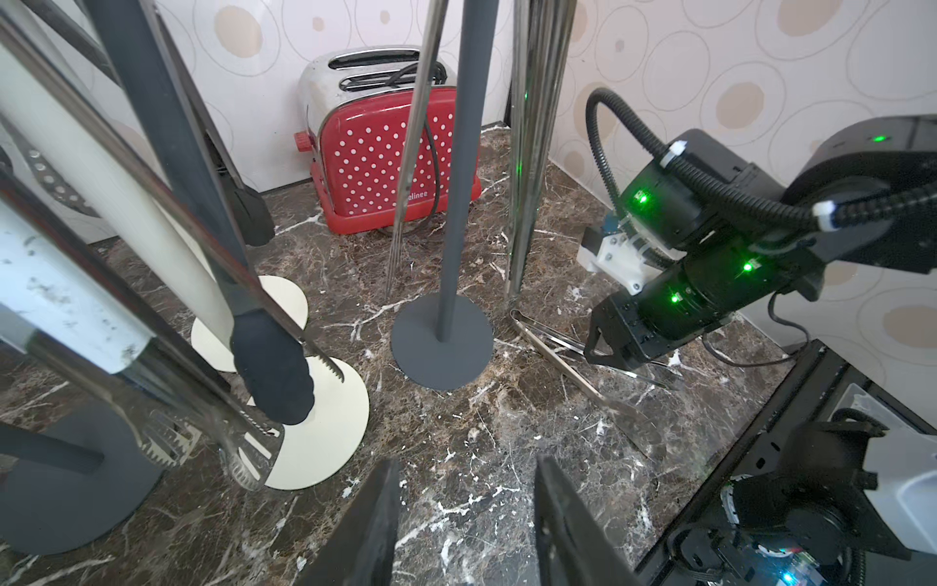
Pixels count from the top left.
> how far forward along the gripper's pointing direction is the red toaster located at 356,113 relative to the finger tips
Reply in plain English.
In the pointing direction, the distance still to close between the jaws and the red toaster located at 356,113 is 40.4 cm.
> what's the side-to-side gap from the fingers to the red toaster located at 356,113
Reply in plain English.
For the fingers to line up with the red toaster located at 356,113, the hand should shift 13.7 cm to the left.
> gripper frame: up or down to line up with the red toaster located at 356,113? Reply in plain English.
For pointing at the red toaster located at 356,113, the required vertical shift in the gripper frame is up.
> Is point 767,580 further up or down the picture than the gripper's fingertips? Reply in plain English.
In the picture, point 767,580 appears further down.
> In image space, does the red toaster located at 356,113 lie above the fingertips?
Yes.
